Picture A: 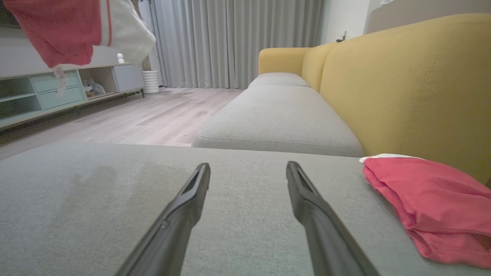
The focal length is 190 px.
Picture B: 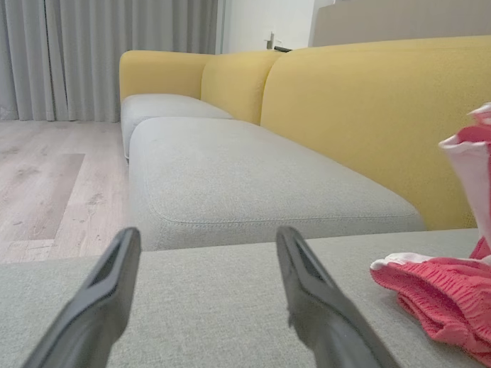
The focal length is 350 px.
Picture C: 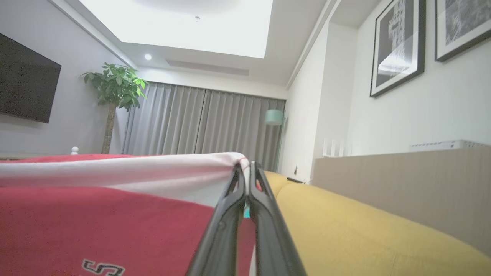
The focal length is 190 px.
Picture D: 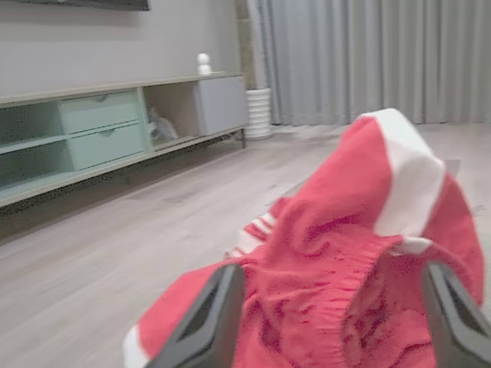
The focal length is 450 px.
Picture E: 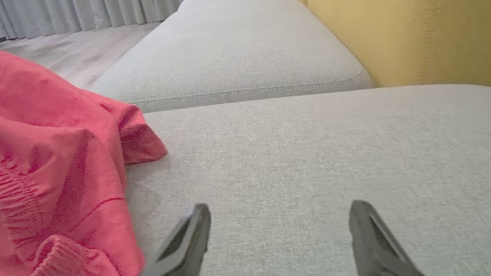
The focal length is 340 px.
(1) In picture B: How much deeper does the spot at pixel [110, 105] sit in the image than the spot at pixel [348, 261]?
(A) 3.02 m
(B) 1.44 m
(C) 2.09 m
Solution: A
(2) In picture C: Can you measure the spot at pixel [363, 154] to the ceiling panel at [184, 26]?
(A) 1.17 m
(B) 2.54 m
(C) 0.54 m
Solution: B
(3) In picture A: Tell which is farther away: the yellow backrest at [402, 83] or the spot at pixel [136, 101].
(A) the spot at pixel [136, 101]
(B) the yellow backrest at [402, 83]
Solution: A
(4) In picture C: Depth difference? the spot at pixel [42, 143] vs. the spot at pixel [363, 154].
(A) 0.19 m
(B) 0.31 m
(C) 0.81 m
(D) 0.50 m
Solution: C
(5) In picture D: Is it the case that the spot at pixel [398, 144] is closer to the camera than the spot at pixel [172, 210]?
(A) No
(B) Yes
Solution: B
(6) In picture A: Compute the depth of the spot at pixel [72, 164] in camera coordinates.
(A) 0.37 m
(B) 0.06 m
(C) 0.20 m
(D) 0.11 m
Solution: A
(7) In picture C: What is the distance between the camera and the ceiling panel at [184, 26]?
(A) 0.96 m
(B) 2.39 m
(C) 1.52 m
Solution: B
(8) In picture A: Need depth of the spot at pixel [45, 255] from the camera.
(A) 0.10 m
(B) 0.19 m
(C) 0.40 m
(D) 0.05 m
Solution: B
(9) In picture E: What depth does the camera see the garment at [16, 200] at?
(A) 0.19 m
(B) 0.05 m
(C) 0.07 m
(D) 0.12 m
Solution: A
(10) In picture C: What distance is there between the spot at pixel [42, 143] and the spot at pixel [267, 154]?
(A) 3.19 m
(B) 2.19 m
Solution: A
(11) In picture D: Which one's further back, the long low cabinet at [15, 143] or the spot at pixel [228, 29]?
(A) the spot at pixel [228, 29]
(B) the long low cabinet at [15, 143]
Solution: A
